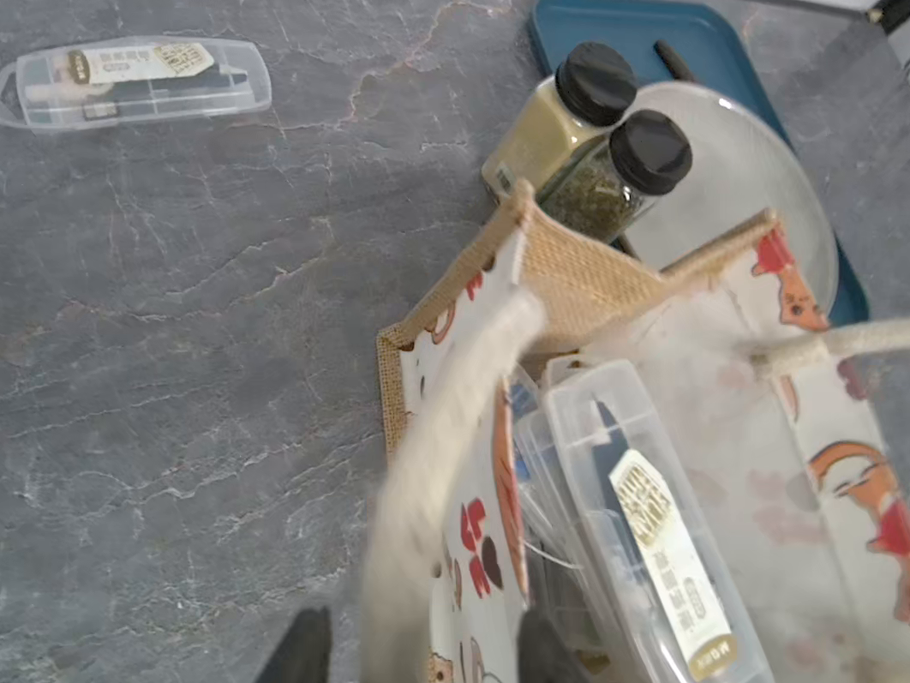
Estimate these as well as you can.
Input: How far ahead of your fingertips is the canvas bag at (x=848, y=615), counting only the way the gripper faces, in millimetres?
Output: roughly 83mm
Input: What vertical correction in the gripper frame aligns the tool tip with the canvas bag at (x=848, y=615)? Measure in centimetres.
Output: down 11.1cm
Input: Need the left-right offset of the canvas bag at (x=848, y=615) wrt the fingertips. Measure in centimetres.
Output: right 16.3cm
